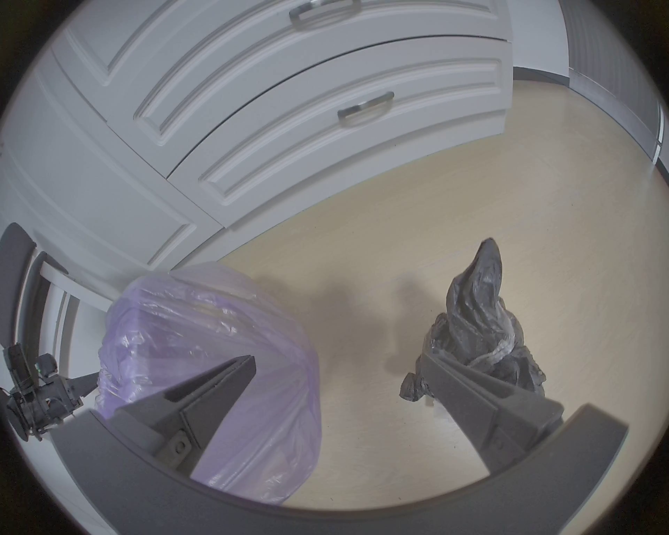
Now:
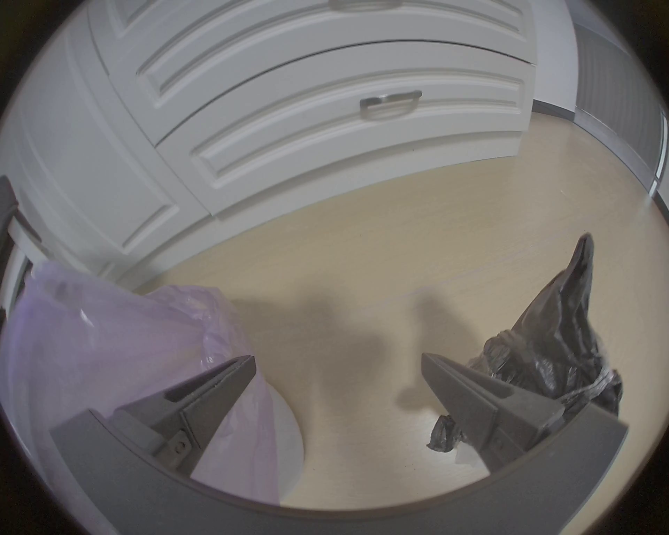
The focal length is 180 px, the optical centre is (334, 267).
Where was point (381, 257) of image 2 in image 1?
[370, 251]
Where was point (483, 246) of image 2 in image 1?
[460, 232]
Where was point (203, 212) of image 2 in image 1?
[217, 227]
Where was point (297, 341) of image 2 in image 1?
[307, 325]
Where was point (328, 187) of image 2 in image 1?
[322, 190]
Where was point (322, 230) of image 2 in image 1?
[320, 230]
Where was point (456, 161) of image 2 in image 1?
[440, 149]
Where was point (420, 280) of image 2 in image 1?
[402, 268]
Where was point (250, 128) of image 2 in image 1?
[246, 152]
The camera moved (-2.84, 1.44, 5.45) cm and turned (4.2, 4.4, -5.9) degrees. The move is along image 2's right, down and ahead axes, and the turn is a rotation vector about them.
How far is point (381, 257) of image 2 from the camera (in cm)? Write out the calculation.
Same point in image 1: (370, 251)
Lens distortion: small
Corrected for the turn = (370, 251) rotated by (-4.2, -4.4, 5.9) degrees = (356, 267)
Parallax in x = 356 - 381 = -25 px
Pixels from centre = 356 - 334 = 22 px
Depth = (focal length * move right - pixels from centre * move ahead) / parallax = (180 * (-2.84) - 22 * 5.45) / (-25) = (-511.2 - 119.9) / (-25) = -631.1 / (-25) = 25.2 cm
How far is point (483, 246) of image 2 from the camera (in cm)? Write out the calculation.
Same point in image 1: (460, 232)
Lens distortion: too large to triangulate
Estimated depth: about 21.8 cm
